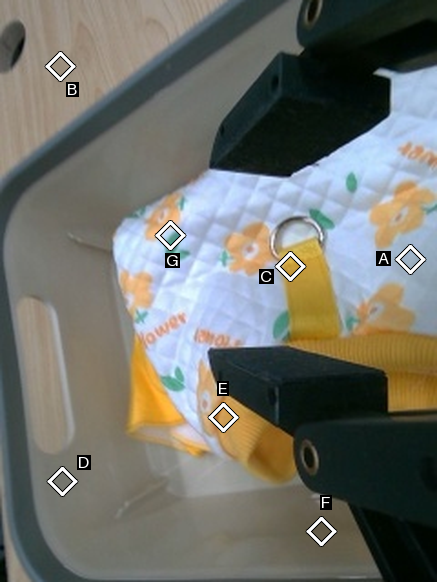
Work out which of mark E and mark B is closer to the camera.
Mark E and mark B differ in depth, and the closer of them is mark E.

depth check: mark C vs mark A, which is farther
Between mark C and mark A, the more distant from the lens is mark C.

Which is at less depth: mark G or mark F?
In the depth comparison of mark G and mark F, the closer one is mark F.

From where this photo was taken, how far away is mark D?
Along the camera's viewing axis, mark D is 18.8 centimeters out.

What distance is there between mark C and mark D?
As the crow flies, mark C to mark D is 15.0 centimeters.

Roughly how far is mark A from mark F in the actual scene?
The 3D distance between mark A and mark F comes to 10.6 centimeters.

